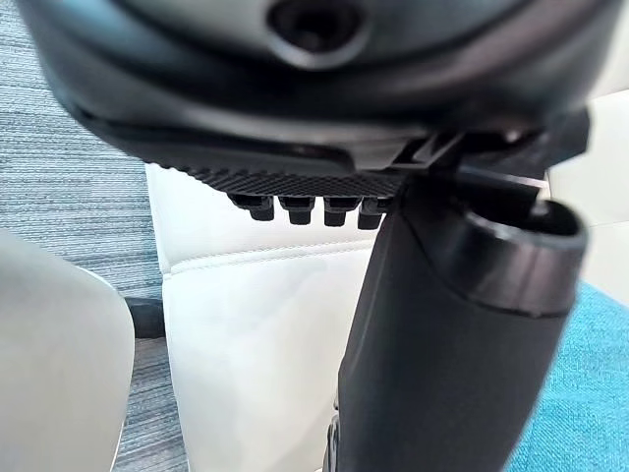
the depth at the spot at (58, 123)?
Roughly 19.2 in.
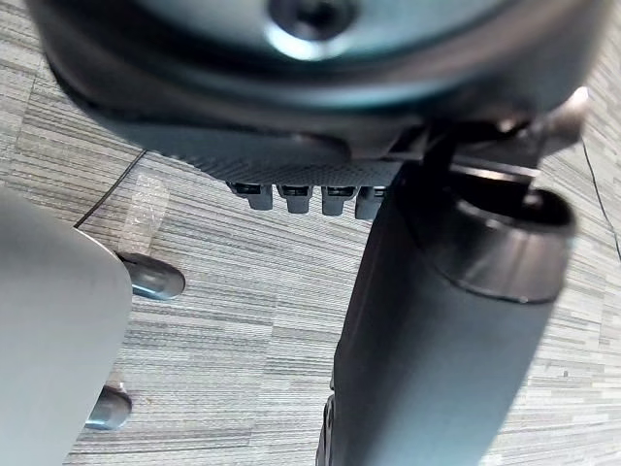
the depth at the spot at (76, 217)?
Roughly 18.9 in.
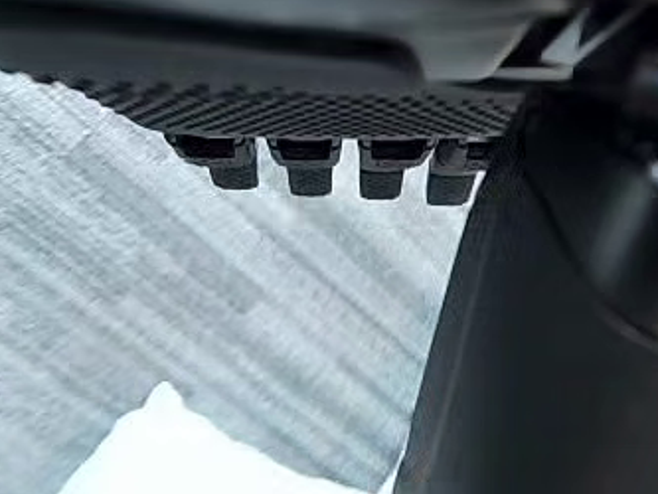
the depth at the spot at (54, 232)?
Roughly 19.6 in.
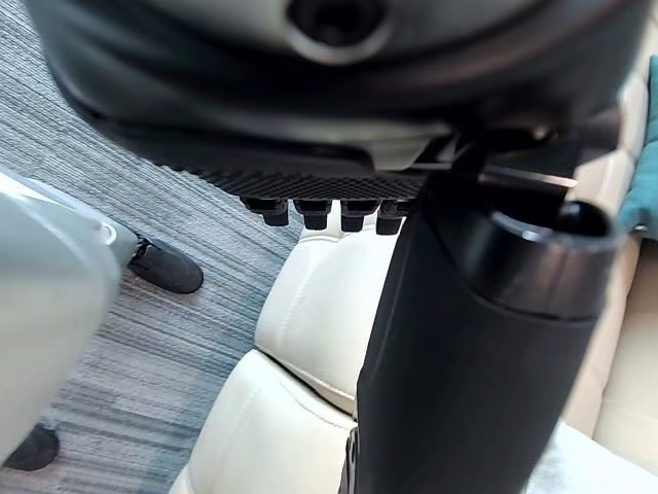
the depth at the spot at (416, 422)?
Roughly 2.5 in.
